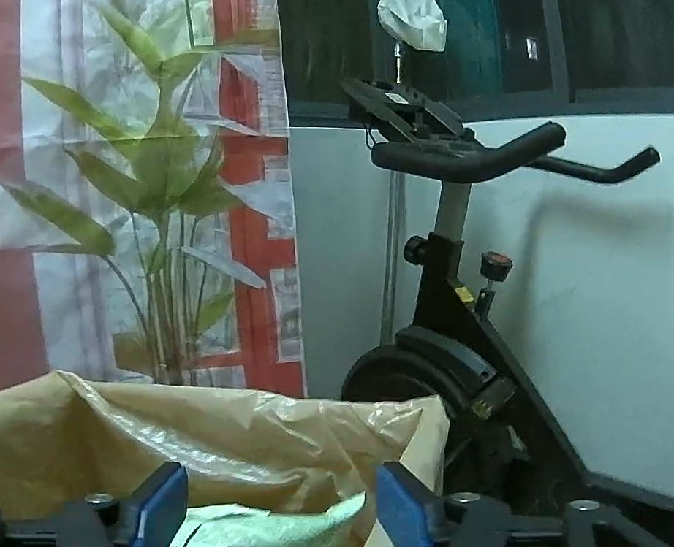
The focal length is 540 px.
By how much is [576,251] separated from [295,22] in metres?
0.92

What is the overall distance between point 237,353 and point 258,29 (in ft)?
1.60

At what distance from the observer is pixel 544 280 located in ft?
3.58

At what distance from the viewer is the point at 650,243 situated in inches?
35.03

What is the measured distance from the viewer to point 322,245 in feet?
4.37

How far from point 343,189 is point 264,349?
0.64 m

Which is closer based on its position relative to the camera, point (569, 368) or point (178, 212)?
point (178, 212)

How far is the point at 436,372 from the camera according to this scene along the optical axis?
94.8 centimetres

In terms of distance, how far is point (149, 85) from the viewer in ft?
2.22

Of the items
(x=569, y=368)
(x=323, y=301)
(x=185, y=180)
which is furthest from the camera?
(x=323, y=301)

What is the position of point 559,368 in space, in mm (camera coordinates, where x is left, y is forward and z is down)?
(-471, 1071, 186)

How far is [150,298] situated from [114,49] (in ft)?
1.13

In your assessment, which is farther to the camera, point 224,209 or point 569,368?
point 569,368

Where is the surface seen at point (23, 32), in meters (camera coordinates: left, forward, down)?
(0.382, 0.564, -0.322)

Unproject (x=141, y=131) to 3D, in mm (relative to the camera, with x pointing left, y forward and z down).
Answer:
(253, 678, -195)

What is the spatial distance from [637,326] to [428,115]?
1.820 feet

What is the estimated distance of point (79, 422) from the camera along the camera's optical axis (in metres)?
0.38

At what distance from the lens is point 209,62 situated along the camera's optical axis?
0.72 m

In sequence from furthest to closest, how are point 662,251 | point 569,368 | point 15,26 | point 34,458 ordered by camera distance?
point 569,368 → point 662,251 → point 15,26 → point 34,458

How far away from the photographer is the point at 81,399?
1.257 ft

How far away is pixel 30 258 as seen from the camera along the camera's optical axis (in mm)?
605

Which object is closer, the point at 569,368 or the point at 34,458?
the point at 34,458

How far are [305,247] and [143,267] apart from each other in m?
0.64
